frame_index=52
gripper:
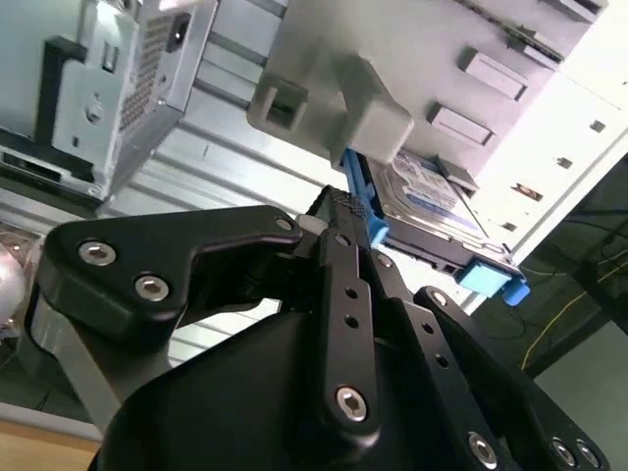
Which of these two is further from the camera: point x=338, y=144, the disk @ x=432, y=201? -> point x=338, y=144
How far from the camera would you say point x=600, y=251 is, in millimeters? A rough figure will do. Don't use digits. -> one thousand four hundred two millimetres
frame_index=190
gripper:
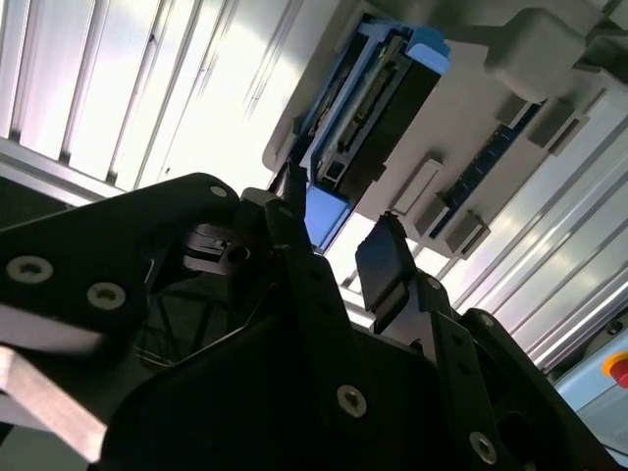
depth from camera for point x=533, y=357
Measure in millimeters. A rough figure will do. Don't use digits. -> four hundred fifty-six millimetres
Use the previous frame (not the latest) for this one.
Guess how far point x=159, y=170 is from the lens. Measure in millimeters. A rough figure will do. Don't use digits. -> three hundred seventy-two millimetres
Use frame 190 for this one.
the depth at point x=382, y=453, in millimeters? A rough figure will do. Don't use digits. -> sixty-three millimetres
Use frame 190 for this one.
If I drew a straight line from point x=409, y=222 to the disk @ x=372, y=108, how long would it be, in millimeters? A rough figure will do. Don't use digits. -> two hundred four millimetres
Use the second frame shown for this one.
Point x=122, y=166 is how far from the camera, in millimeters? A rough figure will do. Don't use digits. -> three hundred thirty-four millimetres
